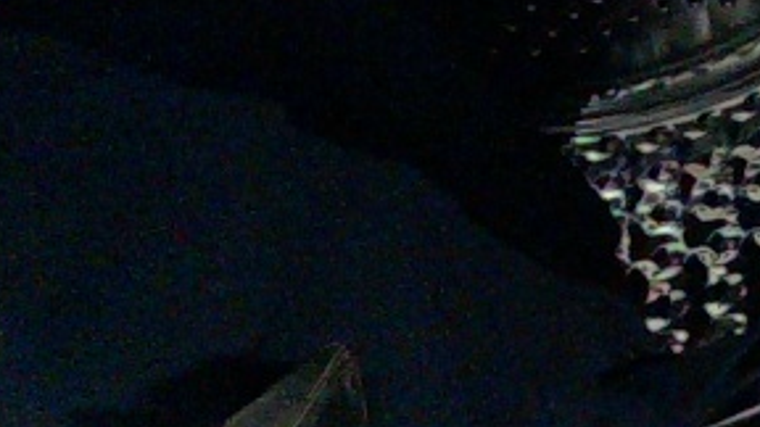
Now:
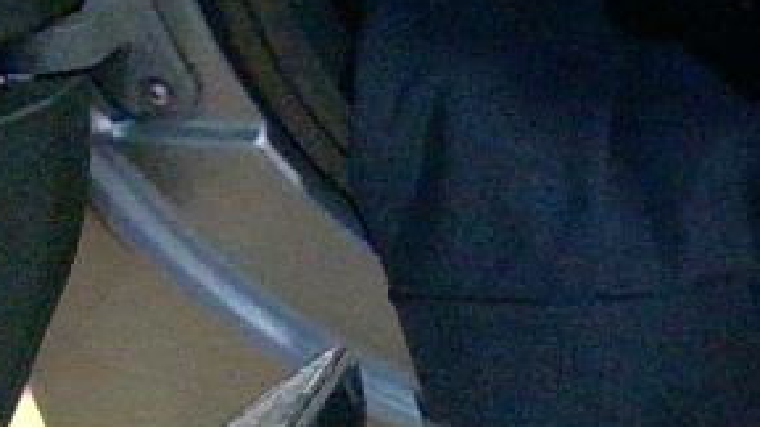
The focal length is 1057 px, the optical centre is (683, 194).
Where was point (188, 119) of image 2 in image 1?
out of view
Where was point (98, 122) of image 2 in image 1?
out of view
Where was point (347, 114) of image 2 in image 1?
out of view
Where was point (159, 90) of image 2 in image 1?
out of view
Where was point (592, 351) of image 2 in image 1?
out of view
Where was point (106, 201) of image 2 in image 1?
out of view
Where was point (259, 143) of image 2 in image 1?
out of view
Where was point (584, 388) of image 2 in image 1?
out of view
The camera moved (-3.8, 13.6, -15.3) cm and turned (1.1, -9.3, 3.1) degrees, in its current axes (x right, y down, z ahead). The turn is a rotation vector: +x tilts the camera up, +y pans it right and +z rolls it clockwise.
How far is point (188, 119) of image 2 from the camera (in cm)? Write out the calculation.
Match in image 1: out of view, so can't triangulate
Depth by eye ≈ 41.9 cm
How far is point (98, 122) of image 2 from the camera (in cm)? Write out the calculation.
Match in image 1: out of view, so can't triangulate
Depth by eye ≈ 41.1 cm
